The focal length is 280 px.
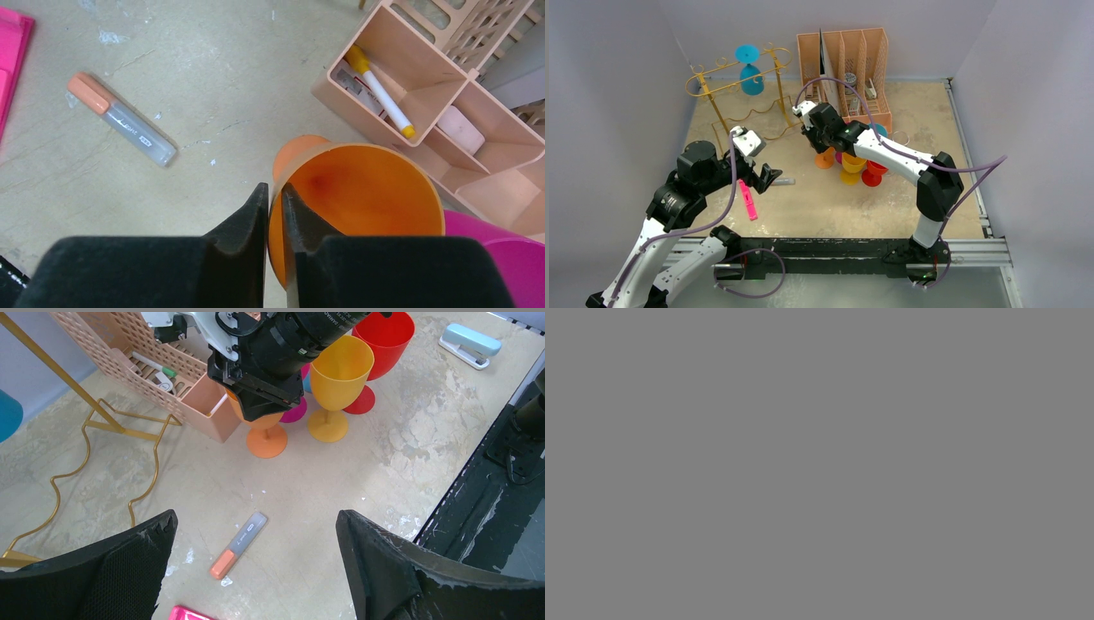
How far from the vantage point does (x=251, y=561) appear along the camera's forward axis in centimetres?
42.6

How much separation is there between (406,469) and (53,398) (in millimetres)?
718

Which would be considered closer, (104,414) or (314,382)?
(314,382)

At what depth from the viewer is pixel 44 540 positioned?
1.498 feet

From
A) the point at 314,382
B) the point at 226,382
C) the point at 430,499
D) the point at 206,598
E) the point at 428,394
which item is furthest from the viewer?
the point at 428,394

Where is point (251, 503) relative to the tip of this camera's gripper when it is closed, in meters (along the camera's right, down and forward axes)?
(-0.034, 0.033, 0.314)

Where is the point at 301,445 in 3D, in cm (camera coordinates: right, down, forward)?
(4.5, -4.2, 49.9)

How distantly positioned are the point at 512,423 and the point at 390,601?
0.549 meters

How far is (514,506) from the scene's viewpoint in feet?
1.400

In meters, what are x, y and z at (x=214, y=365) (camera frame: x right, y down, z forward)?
(-0.055, -0.091, 0.244)

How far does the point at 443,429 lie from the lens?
1.624 feet

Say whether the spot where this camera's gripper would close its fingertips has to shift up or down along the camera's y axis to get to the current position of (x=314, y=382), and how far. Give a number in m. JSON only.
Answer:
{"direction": "up", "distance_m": 0.143}

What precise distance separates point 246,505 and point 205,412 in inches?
7.61

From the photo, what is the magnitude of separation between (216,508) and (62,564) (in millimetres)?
391

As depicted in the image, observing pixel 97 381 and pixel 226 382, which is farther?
pixel 97 381

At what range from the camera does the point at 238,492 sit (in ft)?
1.542

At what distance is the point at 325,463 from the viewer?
1.580 ft

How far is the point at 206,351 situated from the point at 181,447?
17.8cm

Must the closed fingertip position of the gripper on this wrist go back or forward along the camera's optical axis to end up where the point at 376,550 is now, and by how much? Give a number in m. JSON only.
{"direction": "back", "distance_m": 0.049}

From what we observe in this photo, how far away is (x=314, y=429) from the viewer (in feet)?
1.663

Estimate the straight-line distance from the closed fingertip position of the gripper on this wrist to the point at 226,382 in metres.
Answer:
0.146

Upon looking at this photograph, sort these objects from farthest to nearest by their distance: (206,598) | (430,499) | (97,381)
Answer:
(97,381) → (430,499) → (206,598)

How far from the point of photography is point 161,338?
0.221 meters

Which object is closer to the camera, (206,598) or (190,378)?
(206,598)

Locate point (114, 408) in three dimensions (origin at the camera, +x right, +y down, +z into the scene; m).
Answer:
(-0.329, -0.120, 0.554)

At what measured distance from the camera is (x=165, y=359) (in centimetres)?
54.8

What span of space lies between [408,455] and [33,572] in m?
0.507
